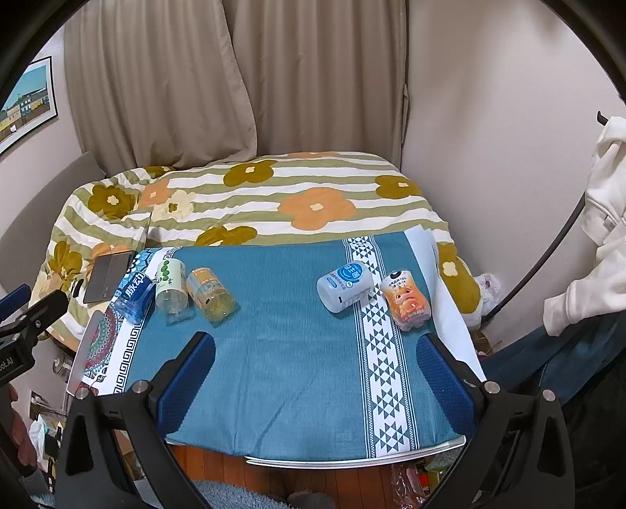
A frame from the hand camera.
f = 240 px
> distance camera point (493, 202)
69 cm
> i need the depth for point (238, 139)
118 cm
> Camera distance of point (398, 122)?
127 cm
